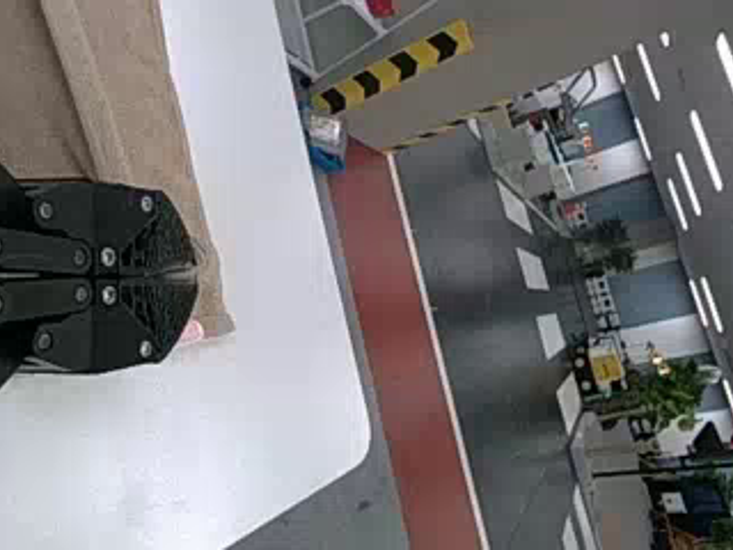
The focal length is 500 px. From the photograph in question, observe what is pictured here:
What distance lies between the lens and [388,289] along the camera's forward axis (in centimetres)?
263.8

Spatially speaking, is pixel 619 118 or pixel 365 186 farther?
pixel 619 118

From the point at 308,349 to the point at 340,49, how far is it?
2.140 m

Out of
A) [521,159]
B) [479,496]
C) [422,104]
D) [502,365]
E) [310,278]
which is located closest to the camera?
[310,278]

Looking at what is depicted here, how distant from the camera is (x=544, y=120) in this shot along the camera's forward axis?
9.106 metres

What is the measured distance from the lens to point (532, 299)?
21.008 feet

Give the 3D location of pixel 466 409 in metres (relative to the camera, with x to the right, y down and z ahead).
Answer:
(0.631, 0.849, 3.157)

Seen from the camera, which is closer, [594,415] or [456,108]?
[456,108]

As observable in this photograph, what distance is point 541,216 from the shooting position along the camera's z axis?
9667 mm

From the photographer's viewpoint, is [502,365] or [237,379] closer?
[237,379]

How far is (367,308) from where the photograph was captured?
2.365 m

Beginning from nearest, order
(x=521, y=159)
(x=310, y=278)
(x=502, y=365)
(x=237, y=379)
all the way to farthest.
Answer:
(x=237, y=379) < (x=310, y=278) < (x=502, y=365) < (x=521, y=159)

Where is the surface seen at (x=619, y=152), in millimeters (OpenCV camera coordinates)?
(6470, -3138, 12683)

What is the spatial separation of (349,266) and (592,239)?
12476 millimetres

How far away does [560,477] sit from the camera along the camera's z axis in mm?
4912

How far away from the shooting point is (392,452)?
2.191 metres

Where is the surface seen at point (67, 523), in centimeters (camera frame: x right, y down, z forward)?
(-15.1, 12.5, 24.8)

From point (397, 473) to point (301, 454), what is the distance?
6.241 ft

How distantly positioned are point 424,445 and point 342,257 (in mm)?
1039

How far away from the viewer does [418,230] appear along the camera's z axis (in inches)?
131.45

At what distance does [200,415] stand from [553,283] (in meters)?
8.895

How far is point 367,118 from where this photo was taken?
2.544 m

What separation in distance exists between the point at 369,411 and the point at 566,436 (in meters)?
4.573
